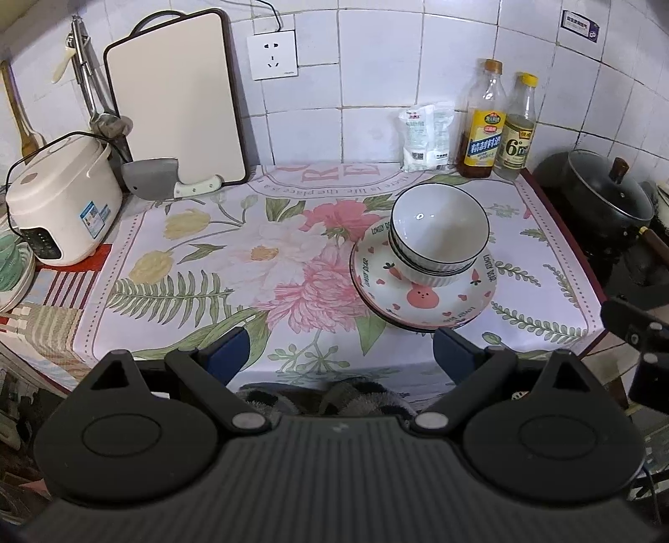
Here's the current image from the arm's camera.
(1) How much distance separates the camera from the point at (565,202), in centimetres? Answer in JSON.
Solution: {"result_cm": 53.9}
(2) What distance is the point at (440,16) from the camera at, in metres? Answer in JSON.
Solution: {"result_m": 0.419}
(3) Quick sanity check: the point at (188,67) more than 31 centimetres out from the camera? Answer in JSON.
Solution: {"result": true}
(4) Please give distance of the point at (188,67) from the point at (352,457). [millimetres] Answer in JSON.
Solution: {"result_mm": 630}
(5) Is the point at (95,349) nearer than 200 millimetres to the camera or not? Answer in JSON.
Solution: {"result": false}
